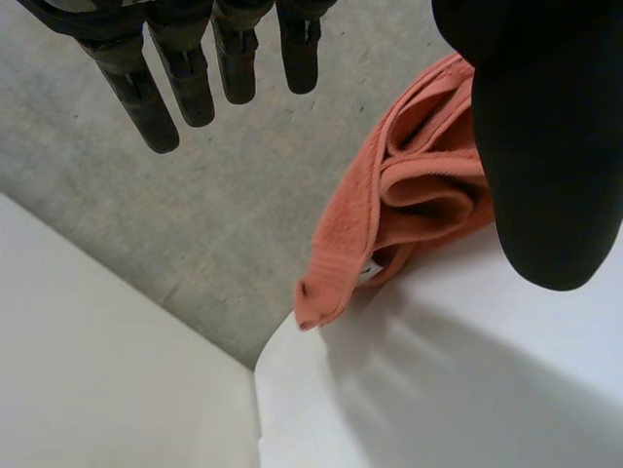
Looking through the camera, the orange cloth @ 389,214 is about 27.2 cm away.
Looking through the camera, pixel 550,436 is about 15.5 cm away.
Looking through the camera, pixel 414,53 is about 51.0 cm away.
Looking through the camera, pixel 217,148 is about 46.9 cm away.
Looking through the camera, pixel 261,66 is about 46.8 cm away.
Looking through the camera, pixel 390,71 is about 50.6 cm away.
